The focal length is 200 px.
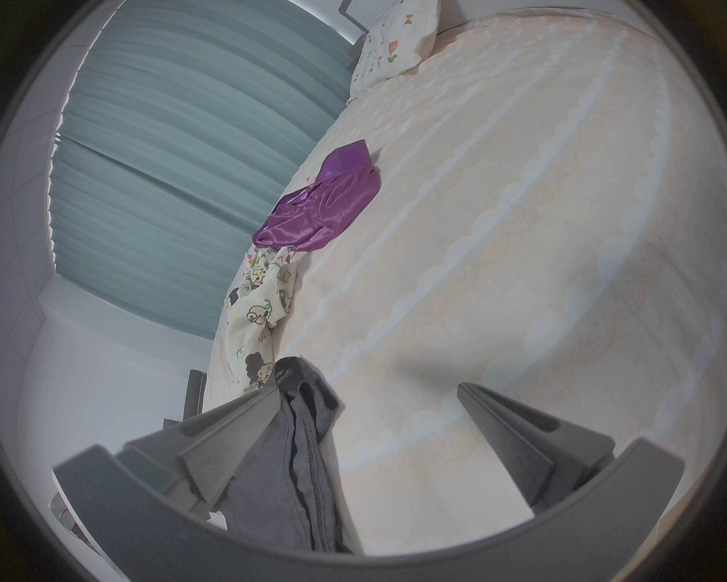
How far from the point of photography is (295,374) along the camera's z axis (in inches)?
7.34

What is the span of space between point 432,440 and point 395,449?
0.029 m

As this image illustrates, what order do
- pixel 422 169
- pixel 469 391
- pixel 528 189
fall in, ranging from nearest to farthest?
1. pixel 469 391
2. pixel 528 189
3. pixel 422 169

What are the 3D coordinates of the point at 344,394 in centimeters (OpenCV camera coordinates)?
(-1.6, 8.8, 15.7)

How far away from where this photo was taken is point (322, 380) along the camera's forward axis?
0.599 ft

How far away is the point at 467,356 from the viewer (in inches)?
3.94

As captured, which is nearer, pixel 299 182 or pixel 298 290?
pixel 298 290

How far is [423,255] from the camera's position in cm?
14.9

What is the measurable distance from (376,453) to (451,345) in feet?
0.299

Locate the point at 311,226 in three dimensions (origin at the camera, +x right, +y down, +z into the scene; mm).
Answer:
(-81, -102, 294)

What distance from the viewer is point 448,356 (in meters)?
0.108

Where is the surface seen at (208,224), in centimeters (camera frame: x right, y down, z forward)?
(-125.4, -54.7, 129.4)

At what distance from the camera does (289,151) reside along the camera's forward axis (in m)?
1.172

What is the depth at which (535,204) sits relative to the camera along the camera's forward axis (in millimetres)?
94

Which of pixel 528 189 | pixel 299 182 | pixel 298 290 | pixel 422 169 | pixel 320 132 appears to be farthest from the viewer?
pixel 320 132

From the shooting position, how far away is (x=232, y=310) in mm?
263

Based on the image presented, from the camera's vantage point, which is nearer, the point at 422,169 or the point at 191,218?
the point at 422,169

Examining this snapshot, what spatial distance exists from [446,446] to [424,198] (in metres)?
0.191

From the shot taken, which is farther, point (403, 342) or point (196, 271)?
point (196, 271)

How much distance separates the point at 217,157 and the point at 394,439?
5.677 ft

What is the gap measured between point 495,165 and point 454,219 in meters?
0.061

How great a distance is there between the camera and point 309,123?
107.9cm

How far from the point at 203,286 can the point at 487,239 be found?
2.266 m
